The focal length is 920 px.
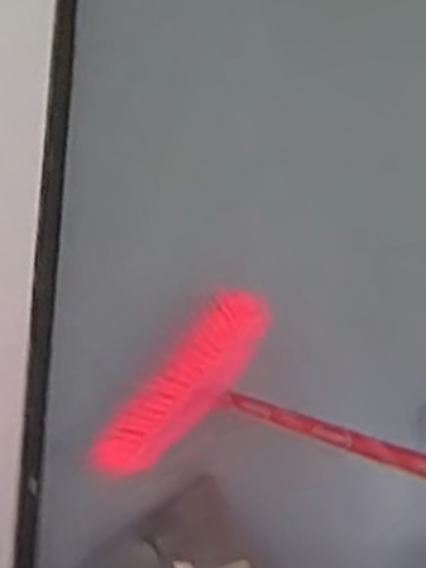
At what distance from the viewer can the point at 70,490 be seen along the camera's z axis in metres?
1.386

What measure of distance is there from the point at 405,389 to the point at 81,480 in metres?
0.948

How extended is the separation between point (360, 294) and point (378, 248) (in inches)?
4.59

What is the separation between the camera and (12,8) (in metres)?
1.373

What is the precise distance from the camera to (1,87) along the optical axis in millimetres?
1334

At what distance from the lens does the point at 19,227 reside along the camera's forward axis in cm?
136.0

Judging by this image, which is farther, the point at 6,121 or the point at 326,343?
the point at 326,343

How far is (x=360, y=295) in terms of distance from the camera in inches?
82.49

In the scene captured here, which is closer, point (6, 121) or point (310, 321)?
point (6, 121)

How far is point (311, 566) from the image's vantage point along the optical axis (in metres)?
1.227

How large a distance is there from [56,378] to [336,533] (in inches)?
19.31

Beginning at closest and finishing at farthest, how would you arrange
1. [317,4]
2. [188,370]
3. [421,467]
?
[421,467], [188,370], [317,4]

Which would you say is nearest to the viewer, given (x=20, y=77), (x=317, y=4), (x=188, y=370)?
(x=188, y=370)

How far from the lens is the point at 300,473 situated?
1.254 metres

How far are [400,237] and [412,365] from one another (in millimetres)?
293

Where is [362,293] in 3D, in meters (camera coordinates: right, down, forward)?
(0.341, 0.022, 2.091)

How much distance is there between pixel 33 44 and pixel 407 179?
984 millimetres

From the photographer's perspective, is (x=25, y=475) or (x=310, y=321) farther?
(x=310, y=321)

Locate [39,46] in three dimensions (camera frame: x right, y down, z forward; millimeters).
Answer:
(-271, -373, 1448)

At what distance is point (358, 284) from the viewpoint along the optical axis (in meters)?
2.097

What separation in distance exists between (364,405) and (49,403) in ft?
2.996

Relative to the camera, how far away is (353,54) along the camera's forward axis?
204.2cm

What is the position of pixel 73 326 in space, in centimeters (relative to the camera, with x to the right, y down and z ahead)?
(-22.3, 6.8, 148.6)
